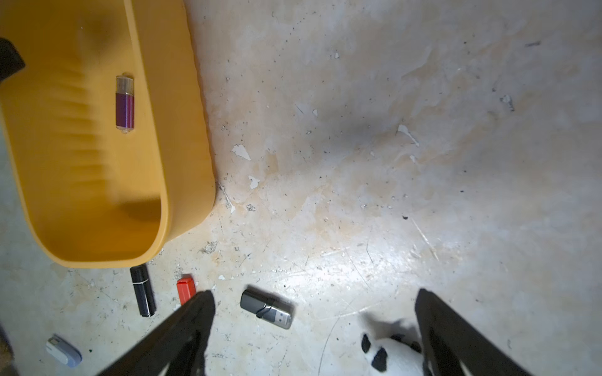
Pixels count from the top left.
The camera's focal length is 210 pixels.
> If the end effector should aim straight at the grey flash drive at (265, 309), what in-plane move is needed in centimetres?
3.8 cm left / 10.0 cm down
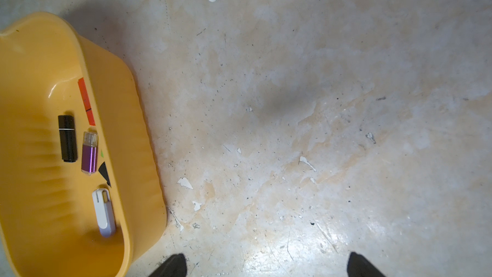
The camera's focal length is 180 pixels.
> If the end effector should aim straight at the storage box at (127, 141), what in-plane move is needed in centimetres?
13.3 cm left / 2.1 cm up
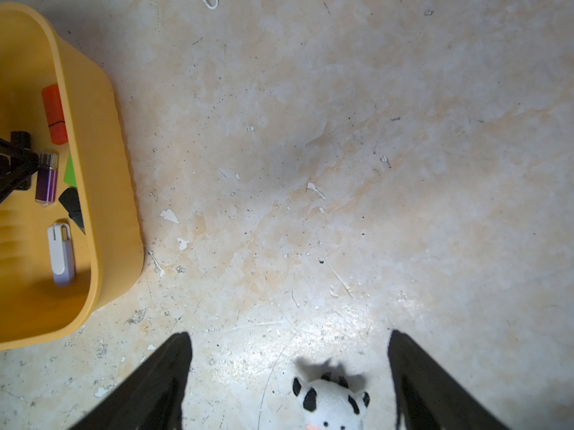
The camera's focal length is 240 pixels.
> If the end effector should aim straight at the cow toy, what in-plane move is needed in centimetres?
4.1 cm right / 12.9 cm down
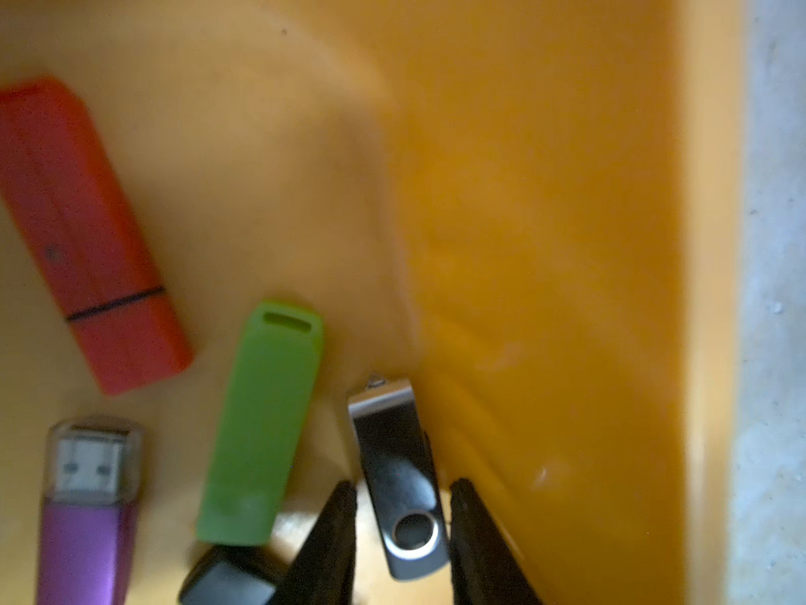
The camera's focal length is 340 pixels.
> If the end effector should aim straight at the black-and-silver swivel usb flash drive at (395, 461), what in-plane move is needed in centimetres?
0.5 cm left / 1.4 cm up
